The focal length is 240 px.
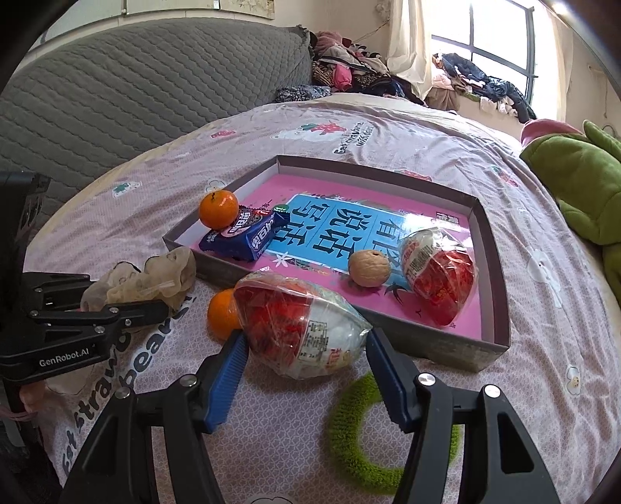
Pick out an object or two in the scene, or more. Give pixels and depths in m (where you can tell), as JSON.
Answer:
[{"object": "tray", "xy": [493, 248], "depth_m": 0.180}, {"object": "grey headboard", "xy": [136, 97]}, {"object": "red-and-white wrapped snack", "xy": [303, 326], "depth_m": 0.104}, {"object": "green fuzzy ring", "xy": [388, 438]}]

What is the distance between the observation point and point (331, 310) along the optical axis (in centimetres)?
10.9

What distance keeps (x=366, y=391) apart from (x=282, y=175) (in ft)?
1.06

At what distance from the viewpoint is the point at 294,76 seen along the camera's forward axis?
113.6 centimetres

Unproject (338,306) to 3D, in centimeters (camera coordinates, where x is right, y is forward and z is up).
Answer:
(1.4, 11.0, -1.7)

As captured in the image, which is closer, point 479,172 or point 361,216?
point 361,216

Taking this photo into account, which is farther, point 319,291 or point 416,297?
point 416,297

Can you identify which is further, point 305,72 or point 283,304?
point 305,72

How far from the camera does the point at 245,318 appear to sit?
0.358ft

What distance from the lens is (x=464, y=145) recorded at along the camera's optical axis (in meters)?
0.47

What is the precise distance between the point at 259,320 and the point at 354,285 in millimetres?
104

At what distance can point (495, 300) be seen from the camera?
0.15 m

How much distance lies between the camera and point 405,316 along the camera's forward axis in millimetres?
166

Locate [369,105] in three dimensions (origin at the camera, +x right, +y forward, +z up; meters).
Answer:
(0.295, 0.923, 0.806)

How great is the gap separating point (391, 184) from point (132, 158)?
75.0 cm

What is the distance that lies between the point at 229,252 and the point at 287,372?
13.1cm

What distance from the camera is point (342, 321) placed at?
0.361 ft

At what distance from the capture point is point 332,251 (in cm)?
21.8
